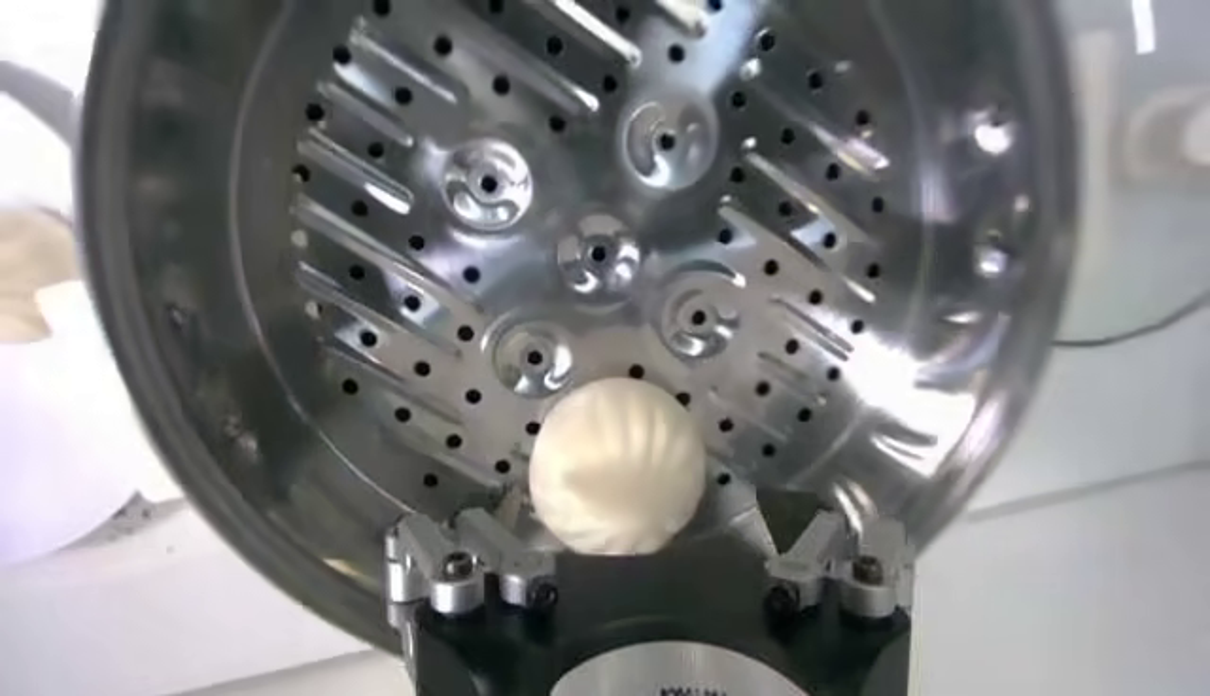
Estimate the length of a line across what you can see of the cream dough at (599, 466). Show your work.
Real size: about 7.2 cm
Edges: (530, 466), (704, 466)
Size in the image = 704 - 530 = 174 px
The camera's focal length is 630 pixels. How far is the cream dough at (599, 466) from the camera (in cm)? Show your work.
Distance = focal length * real size / size in the image = 630 * 7.2 / 174 = 26.1 cm
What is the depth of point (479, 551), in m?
0.16
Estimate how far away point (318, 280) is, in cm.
25.0
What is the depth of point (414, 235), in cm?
24.9
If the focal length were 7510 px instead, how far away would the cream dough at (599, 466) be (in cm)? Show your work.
Distance = focal length * real size / size in the image = 7510 * 7.2 / 174 = 310.8 cm
